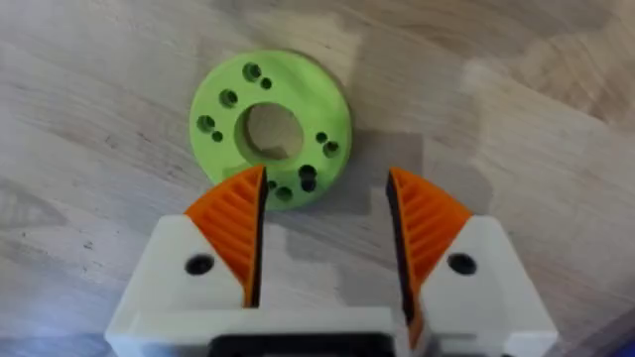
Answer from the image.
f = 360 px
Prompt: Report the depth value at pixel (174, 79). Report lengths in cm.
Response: Maybe 21.5 cm.

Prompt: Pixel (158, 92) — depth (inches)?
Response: It's 8.6 in away.

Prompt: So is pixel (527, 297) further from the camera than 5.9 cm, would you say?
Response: Yes.

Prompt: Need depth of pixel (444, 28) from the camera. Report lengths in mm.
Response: 198 mm.

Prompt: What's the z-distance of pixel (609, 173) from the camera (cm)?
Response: Pixel (609, 173) sits about 21.8 cm away.

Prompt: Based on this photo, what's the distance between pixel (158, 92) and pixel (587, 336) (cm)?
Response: I'd say 33.4 cm.

